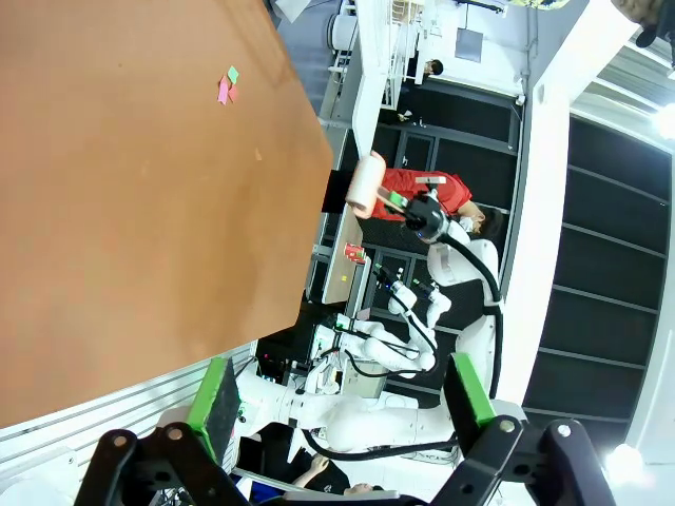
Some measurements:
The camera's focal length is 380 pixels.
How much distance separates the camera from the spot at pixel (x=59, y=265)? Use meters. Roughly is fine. 0.27 m
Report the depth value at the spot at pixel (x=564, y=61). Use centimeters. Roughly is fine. 287 cm
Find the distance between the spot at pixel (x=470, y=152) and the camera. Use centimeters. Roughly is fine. 377 cm
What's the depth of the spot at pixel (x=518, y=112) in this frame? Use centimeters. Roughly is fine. 371 cm
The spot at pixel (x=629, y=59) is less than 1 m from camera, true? No
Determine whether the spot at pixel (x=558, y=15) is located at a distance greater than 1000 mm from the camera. Yes
